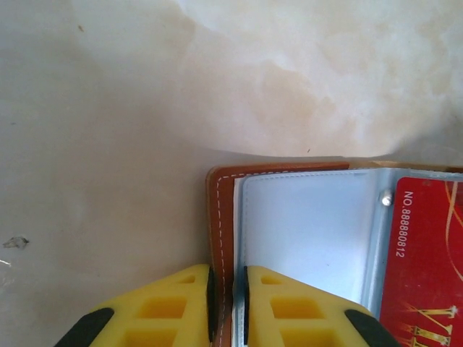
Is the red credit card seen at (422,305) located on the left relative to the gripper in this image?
No
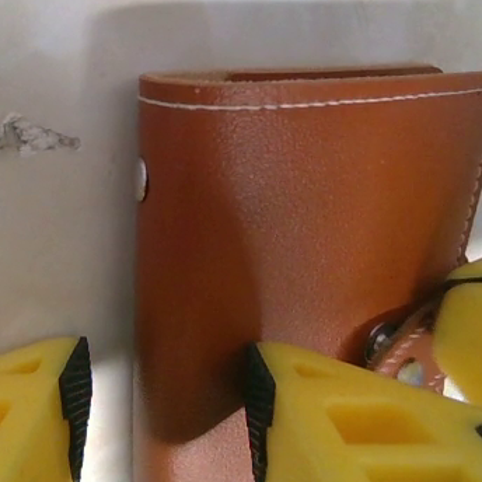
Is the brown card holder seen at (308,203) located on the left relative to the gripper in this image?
No
